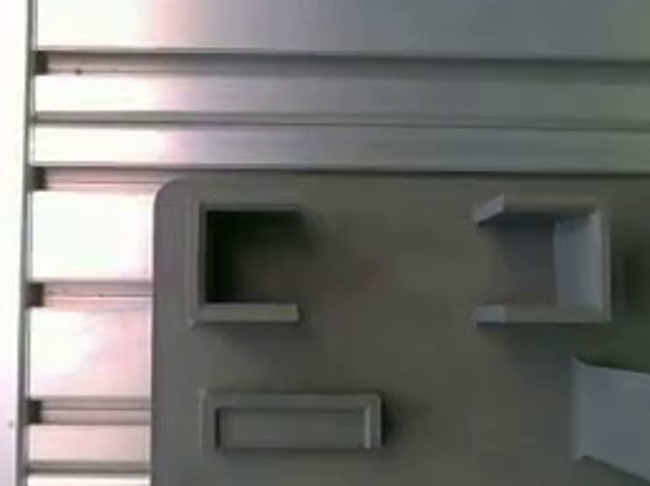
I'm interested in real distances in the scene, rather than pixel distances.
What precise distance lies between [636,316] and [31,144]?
21.5 cm

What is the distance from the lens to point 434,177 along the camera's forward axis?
35.0 centimetres

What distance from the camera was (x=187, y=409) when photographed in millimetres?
328

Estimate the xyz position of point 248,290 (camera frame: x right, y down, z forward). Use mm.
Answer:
(-26, 16, 335)

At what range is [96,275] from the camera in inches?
13.33

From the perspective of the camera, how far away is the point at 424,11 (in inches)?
13.85

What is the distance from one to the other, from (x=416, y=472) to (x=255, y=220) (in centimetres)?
10.0

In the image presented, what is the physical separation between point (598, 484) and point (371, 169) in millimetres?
131

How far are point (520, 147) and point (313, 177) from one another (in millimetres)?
72

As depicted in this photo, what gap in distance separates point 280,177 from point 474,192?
0.066 metres

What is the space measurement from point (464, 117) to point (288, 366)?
0.105 meters

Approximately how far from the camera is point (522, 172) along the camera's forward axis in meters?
0.351

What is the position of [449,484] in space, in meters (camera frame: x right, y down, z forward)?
(0.041, 0.081, 0.335)

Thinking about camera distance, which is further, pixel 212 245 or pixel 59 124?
pixel 59 124

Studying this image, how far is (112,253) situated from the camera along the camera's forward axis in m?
0.339

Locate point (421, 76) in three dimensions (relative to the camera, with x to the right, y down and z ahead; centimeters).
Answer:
(3.3, -5.8, 35.1)

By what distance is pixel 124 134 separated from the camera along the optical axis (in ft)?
1.123

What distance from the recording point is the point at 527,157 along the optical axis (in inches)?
13.81

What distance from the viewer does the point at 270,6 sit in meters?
0.348
